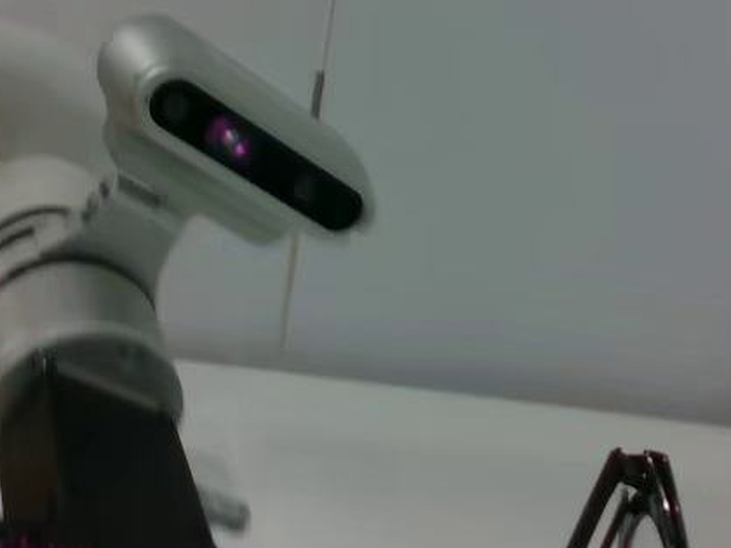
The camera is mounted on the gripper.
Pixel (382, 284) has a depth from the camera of 72.9 centimeters.
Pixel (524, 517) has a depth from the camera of 60.3 centimeters.
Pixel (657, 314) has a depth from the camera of 75.8 centimeters.
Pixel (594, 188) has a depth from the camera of 71.8 centimeters.
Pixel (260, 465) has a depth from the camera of 60.3 centimeters.
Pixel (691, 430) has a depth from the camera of 76.9 centimeters.
